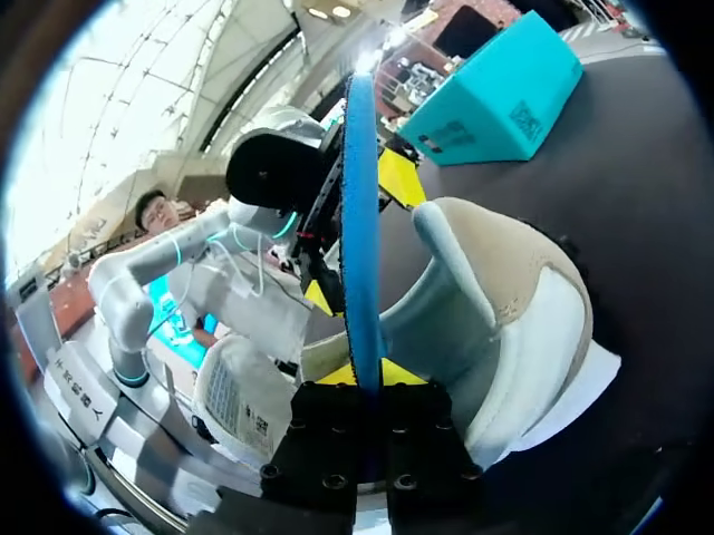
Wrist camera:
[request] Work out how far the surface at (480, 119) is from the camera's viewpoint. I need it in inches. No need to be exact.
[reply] Roughly 9 inches.
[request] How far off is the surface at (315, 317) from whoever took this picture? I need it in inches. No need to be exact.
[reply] Roughly 30 inches.
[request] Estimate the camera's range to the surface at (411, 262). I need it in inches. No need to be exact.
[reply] Roughly 15 inches.
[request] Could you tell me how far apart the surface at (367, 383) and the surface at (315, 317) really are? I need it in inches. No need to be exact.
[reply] Roughly 28 inches.
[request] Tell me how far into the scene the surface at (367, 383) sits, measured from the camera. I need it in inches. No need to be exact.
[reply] Roughly 3 inches.
